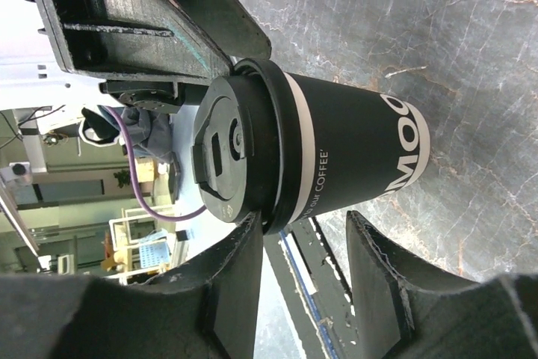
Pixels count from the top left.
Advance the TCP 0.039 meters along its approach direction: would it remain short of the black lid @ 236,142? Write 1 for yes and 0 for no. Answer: 0
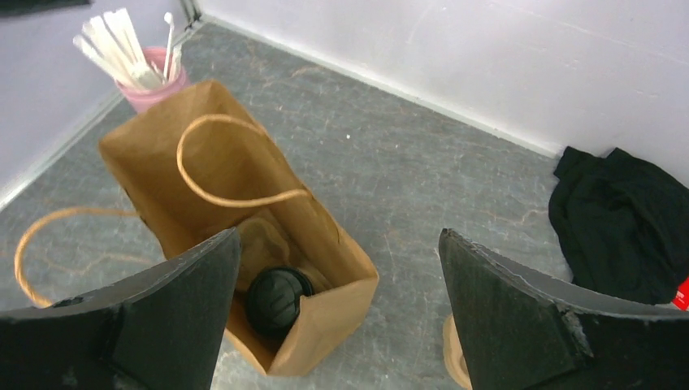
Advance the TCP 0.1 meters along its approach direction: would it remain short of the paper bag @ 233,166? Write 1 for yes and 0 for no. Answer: 1
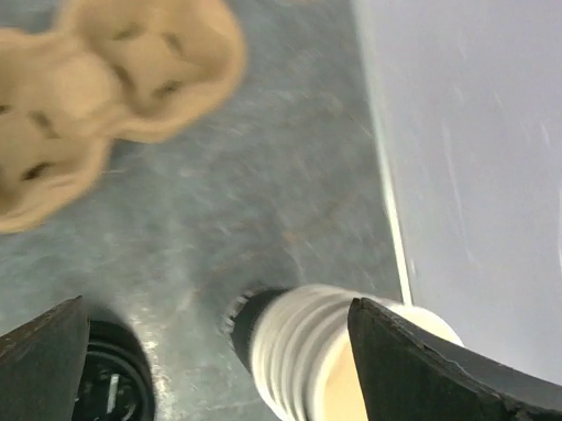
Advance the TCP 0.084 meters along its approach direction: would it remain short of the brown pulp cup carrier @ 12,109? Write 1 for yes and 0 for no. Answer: 1
